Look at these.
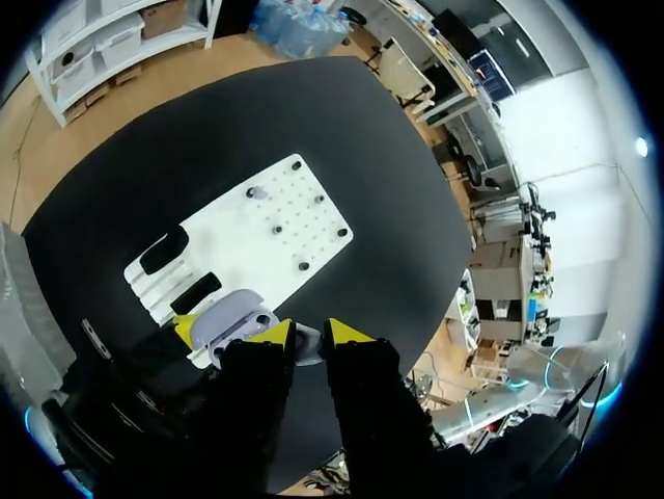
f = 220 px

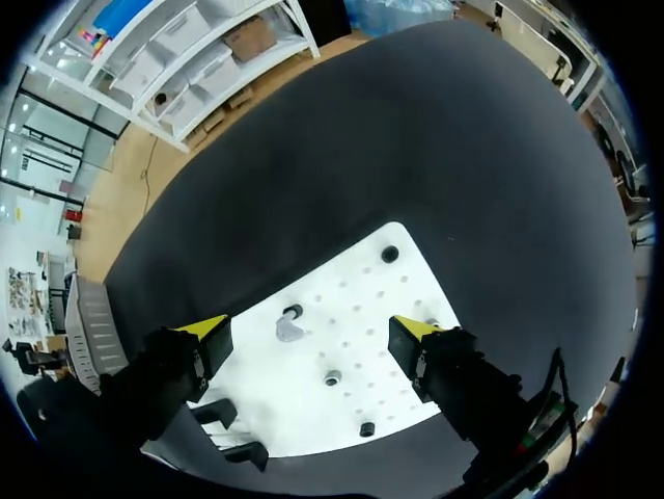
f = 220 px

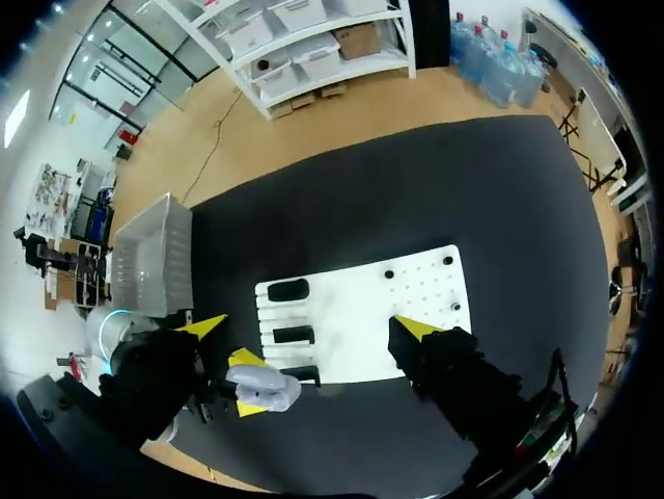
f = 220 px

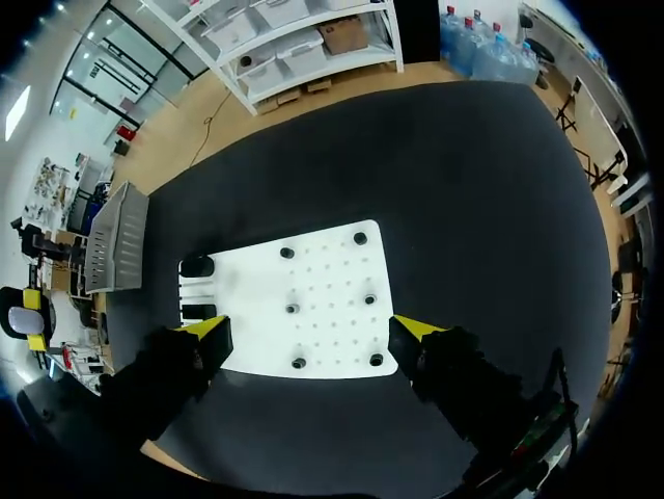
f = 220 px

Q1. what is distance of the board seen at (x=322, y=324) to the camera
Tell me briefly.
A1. Around 21.3 centimeters.

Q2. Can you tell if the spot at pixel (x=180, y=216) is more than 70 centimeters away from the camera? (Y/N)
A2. N.

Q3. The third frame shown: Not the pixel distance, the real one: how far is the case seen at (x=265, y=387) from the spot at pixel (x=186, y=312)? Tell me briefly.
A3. They're about 34.1 centimeters apart.

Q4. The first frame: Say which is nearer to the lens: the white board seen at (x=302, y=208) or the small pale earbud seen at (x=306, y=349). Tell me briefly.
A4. Should be the small pale earbud.

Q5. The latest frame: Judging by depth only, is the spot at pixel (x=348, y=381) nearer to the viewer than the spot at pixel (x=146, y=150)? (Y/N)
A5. Y.

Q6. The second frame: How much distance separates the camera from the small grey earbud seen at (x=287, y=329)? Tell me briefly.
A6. Its depth is about 12.9 centimeters.

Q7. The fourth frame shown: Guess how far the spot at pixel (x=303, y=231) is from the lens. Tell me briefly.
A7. Approximately 25.0 centimeters.

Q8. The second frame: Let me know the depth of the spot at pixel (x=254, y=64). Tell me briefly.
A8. Its depth is about 105.6 centimeters.

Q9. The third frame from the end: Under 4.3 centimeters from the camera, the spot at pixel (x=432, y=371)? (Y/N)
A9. N.

